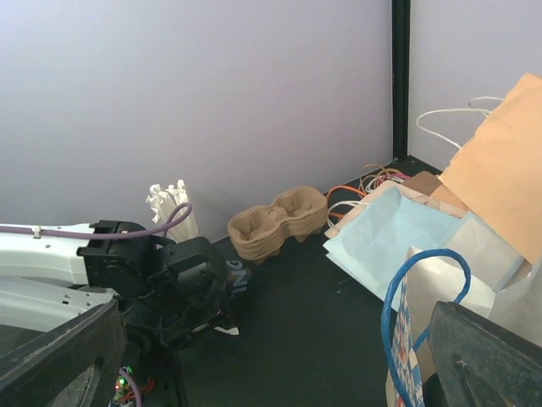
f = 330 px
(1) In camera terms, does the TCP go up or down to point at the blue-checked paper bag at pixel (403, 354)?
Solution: down
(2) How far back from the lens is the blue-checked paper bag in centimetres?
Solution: approximately 25.3 cm
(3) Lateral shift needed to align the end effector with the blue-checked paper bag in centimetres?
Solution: right: 10.0 cm
